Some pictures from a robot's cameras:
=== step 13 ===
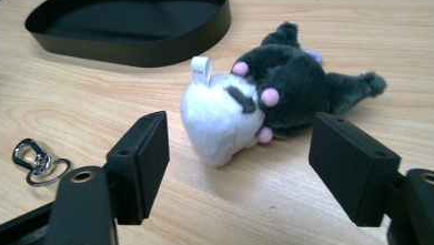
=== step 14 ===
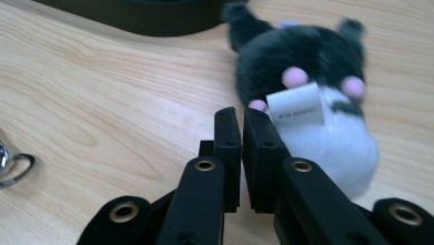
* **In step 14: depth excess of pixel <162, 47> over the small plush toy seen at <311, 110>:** 3.6 inches.
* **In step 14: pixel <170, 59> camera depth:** 7.2 inches.
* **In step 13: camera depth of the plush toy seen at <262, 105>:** 5.7 inches.
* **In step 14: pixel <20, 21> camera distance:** 8.5 inches.
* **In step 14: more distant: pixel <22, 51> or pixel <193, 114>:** Pixel <22, 51>.
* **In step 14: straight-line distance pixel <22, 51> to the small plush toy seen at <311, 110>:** 8.9 inches.
